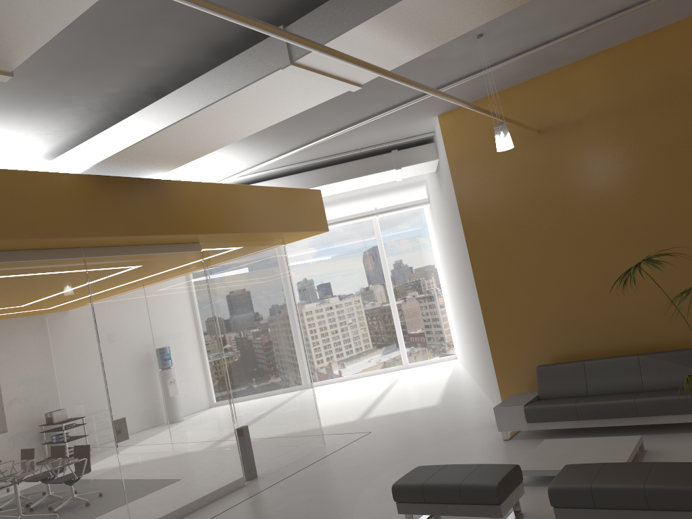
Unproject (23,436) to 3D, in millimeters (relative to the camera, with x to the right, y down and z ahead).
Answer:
(-3144, 1725, 5851)

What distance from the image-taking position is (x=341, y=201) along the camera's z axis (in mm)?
14237

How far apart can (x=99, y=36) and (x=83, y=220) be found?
2.23m

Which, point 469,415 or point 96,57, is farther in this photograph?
point 469,415

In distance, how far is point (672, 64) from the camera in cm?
707

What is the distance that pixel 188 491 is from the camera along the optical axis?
7204 mm

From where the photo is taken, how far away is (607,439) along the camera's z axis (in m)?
6.15

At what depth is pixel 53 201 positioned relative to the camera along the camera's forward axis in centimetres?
607

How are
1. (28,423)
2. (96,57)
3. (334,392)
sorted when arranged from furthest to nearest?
(334,392), (28,423), (96,57)

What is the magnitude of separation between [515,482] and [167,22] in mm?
4691

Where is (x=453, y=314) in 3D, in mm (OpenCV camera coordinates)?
(2563, 1310, 14251)

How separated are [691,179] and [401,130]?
13.1 feet

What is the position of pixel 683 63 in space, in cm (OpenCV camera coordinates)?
(395, -229, 701)

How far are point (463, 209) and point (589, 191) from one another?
1738 millimetres

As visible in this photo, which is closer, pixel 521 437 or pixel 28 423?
pixel 28 423

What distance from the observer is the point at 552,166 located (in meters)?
7.93

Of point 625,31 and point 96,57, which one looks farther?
point 625,31

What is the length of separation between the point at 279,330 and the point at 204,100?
14.6 feet

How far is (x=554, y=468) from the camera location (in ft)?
18.4

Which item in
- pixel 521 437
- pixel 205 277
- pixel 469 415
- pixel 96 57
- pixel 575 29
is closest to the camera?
pixel 96 57

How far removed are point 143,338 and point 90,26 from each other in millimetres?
3793

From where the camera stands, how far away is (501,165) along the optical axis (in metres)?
8.33

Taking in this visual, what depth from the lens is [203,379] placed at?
304 inches
